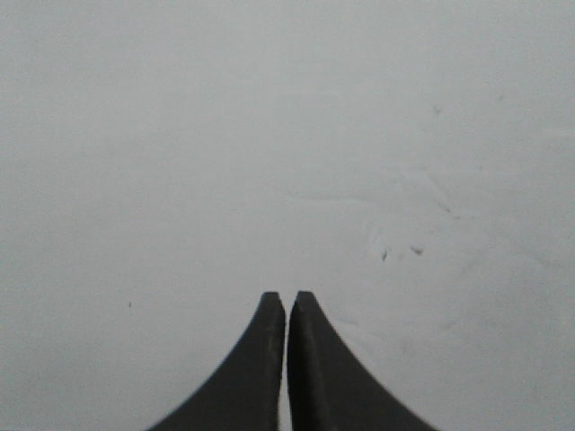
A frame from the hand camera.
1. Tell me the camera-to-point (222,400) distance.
6.8 centimeters
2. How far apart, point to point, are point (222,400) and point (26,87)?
23.5 centimeters
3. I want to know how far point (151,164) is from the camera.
24.6 centimeters
